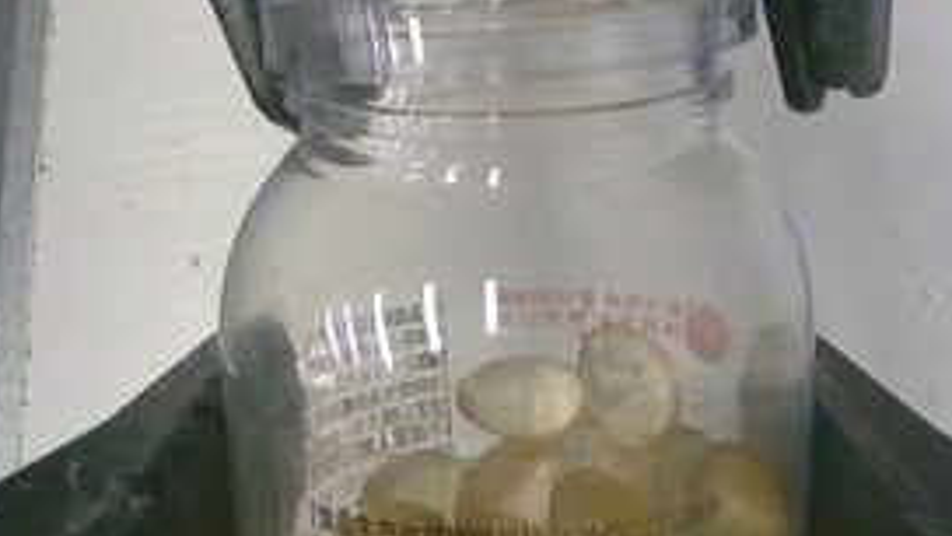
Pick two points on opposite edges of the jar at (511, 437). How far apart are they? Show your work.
Actual span ≈ 4.7 cm
Edge pixels: (233, 441), (807, 434)
Span in the image = √((807 − 233)² + (441 − 434)²) = 574 px
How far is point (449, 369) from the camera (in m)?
0.099
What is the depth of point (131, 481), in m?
0.099
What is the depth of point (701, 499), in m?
0.103
